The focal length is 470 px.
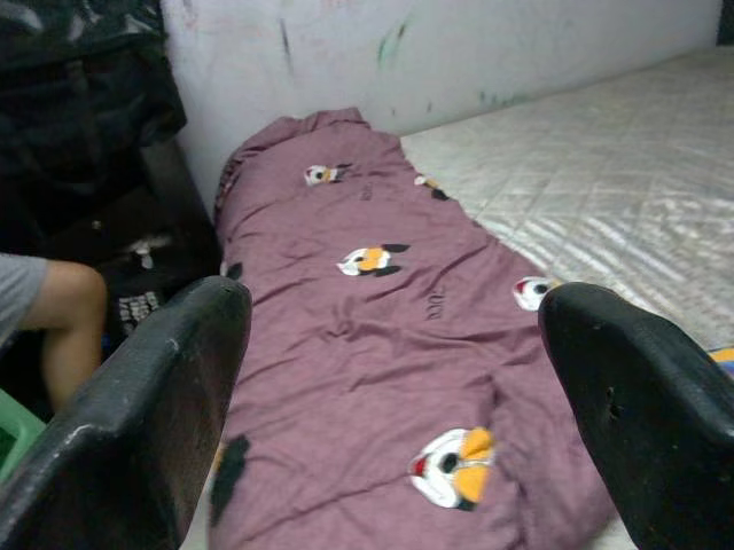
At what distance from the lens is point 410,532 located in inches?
15.39

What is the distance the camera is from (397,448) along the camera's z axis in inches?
18.44

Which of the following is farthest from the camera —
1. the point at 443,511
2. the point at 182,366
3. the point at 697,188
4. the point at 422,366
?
the point at 697,188

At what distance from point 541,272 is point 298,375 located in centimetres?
38.6

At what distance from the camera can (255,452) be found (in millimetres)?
519

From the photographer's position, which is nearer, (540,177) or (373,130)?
(540,177)

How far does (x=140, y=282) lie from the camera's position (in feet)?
3.626

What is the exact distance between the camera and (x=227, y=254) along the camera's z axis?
99.2 cm

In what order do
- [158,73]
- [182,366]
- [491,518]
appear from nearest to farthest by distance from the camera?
[182,366]
[491,518]
[158,73]

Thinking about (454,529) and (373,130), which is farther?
(373,130)

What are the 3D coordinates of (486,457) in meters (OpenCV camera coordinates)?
(0.107, 0.168, 0.428)

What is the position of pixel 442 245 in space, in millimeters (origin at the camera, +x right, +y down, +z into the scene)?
(124, -50, 807)

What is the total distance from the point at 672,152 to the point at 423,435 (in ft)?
2.868

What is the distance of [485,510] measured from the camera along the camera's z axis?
35.7cm

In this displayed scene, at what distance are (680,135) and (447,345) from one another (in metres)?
0.856

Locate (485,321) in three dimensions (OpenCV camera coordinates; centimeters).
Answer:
(15.0, 6.1, 60.5)

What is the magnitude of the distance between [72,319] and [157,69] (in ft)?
1.819

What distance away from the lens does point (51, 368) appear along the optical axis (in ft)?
2.999

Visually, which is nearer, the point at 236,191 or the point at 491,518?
the point at 491,518

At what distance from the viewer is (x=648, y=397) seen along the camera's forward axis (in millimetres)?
65

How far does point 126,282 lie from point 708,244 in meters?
1.149

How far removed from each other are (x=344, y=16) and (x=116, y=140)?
2.389ft

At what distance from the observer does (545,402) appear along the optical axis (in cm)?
44.9
